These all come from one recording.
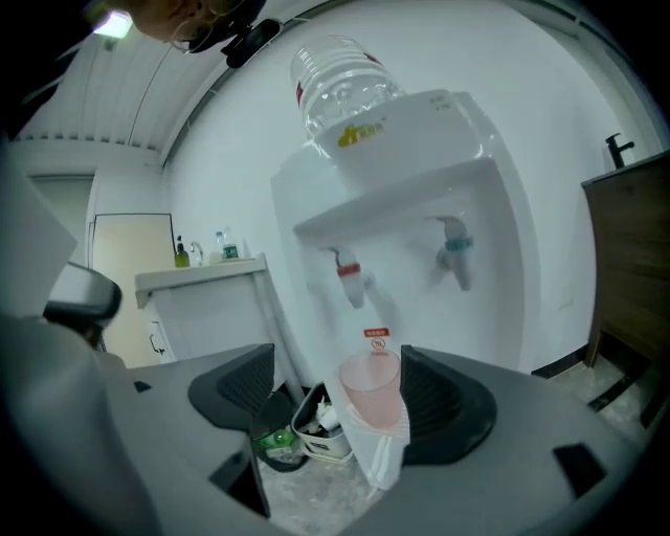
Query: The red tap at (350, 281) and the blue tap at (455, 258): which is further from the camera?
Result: The red tap
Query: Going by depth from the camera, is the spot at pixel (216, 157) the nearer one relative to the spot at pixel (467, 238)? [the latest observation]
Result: Nope
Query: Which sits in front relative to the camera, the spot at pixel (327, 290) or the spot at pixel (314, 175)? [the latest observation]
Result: The spot at pixel (314, 175)
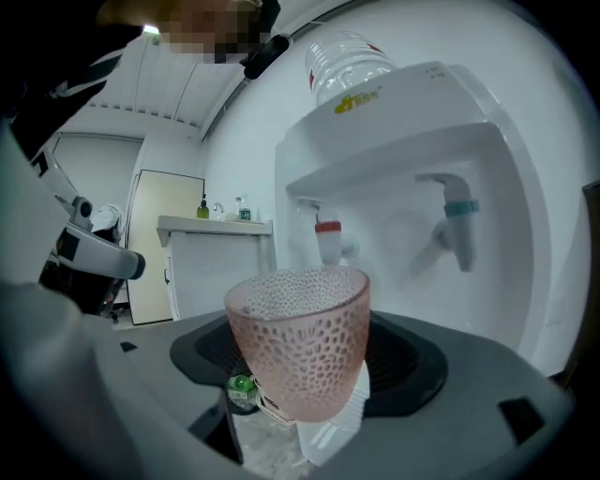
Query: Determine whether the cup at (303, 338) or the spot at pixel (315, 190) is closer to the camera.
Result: The cup at (303, 338)
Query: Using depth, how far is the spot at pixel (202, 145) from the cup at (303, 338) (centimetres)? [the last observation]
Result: Approximately 283.2 cm
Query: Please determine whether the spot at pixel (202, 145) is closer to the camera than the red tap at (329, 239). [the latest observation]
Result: Nope
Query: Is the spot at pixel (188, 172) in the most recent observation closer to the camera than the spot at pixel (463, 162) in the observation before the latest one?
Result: Nope
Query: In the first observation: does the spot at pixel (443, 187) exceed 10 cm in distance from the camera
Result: Yep
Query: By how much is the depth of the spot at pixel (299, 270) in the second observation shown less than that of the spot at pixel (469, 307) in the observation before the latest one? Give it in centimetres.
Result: 4.9 cm
